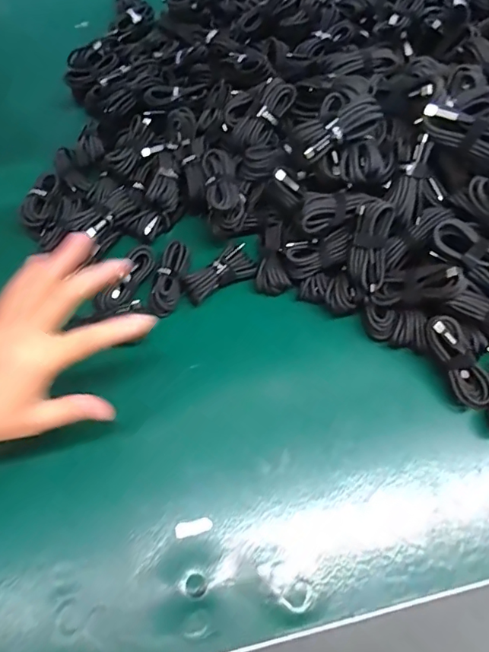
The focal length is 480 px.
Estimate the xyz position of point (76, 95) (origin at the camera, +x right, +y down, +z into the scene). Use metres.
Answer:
(-0.227, -0.312, 0.607)

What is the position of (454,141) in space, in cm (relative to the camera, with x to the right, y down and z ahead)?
(18.2, -16.2, 41.2)

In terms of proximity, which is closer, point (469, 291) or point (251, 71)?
point (469, 291)

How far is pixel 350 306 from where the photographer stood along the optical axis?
46.7 cm

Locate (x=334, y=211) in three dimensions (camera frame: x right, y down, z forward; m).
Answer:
(0.083, -0.109, 0.442)

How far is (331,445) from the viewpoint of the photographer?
581 mm

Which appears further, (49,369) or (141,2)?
(141,2)

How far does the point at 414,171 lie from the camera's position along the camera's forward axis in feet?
1.396

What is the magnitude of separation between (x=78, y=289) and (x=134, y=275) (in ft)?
0.451

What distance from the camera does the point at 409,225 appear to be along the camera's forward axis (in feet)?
1.447

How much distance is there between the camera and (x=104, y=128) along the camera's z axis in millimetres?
559

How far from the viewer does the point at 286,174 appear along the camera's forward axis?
47.0 centimetres

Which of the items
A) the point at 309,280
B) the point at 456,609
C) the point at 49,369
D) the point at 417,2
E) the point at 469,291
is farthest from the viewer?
the point at 456,609

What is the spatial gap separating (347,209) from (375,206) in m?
0.035

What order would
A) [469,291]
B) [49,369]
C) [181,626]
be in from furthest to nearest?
[469,291] → [181,626] → [49,369]

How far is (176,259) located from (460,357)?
0.932 ft

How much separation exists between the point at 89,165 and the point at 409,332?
38.4 cm

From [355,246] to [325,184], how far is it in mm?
80

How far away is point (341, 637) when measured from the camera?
3.046 feet

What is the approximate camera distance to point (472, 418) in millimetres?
458

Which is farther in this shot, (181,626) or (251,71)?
(251,71)

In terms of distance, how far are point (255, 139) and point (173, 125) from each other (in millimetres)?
102

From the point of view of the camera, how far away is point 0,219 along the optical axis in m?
0.583
